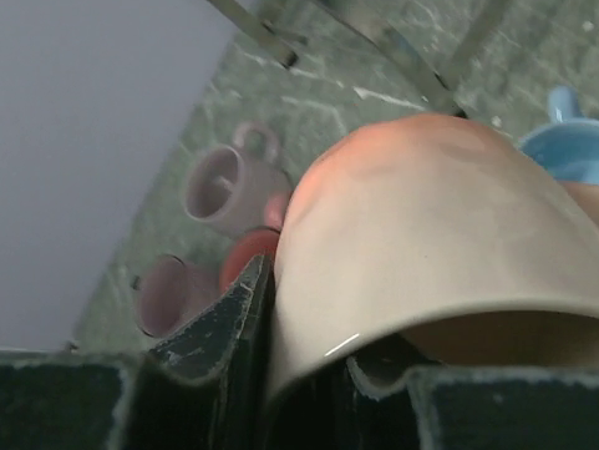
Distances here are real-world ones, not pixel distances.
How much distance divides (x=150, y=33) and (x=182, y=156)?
0.579 feet

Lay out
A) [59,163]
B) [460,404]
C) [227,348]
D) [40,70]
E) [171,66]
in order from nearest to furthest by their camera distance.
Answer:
[460,404]
[227,348]
[40,70]
[59,163]
[171,66]

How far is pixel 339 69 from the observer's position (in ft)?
1.933

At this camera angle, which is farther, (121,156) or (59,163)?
(121,156)

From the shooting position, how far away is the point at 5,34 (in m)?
0.542

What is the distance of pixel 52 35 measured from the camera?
575mm

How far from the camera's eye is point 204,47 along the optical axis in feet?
2.350

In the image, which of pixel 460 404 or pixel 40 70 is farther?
pixel 40 70

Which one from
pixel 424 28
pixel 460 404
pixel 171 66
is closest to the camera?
pixel 460 404

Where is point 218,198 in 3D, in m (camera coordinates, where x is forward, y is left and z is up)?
(0.584, 0.097, 0.032)

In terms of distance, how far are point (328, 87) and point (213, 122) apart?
197mm

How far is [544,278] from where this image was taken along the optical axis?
0.247ft

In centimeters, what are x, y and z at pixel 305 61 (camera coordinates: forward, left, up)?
(62.7, -0.8, 21.2)

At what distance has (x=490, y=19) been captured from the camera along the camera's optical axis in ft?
1.597

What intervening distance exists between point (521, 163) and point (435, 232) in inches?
1.49

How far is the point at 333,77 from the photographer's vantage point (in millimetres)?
590

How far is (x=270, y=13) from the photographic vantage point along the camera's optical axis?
2.237 feet

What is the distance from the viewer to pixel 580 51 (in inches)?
16.68

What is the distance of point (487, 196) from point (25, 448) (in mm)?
85

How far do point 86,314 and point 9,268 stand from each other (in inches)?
5.37

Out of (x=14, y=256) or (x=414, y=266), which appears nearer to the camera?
(x=414, y=266)

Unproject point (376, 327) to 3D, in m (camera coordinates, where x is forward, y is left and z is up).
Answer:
(0.077, -0.012, -0.016)

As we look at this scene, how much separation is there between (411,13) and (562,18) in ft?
0.540
